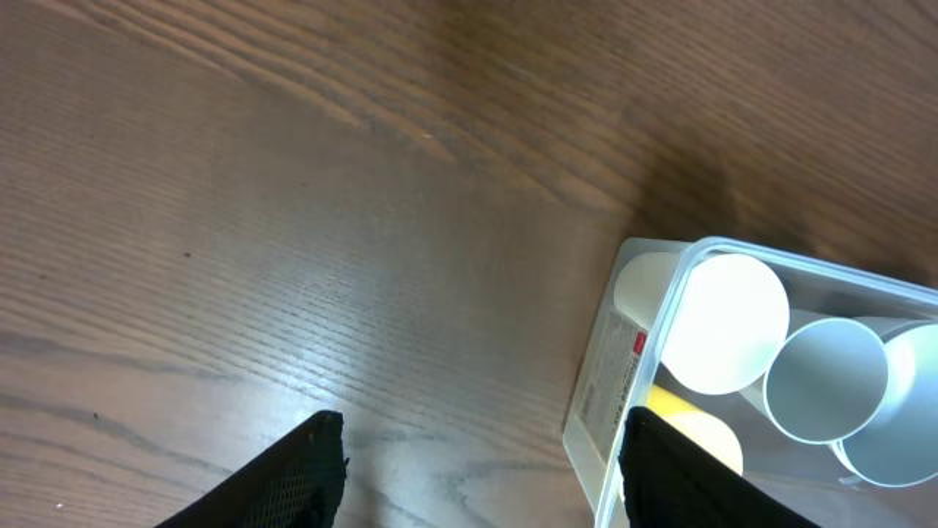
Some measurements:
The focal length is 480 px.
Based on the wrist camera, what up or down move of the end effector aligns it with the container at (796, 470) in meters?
Moving 0.253 m down aligns it.

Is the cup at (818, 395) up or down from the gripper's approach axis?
Shift down.

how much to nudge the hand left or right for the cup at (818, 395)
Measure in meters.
0.218 m to the right, roughly.

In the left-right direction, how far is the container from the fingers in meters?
I'd say 0.269 m to the right.

